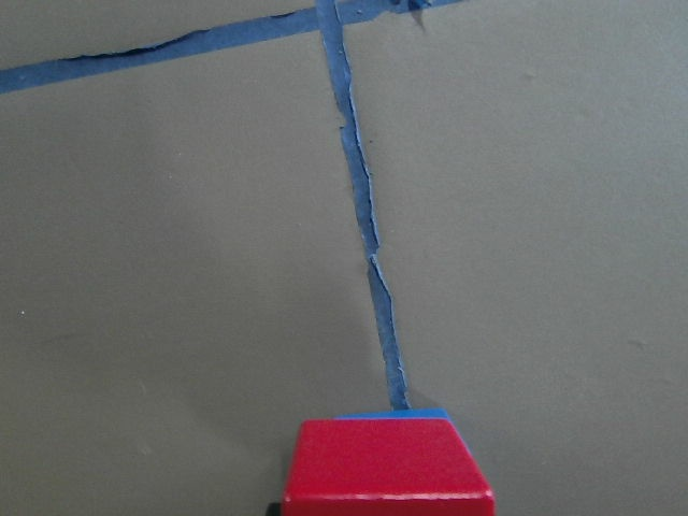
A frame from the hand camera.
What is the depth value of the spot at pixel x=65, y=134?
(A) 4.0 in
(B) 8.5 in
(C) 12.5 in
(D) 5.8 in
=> B
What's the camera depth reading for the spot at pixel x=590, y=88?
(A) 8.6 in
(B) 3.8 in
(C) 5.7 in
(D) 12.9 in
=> A
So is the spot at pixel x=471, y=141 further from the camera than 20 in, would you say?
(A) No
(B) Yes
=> A
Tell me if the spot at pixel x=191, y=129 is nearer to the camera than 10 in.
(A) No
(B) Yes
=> B
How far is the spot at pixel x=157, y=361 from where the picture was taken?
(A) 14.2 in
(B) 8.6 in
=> B
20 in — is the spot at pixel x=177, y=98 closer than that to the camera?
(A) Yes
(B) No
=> A
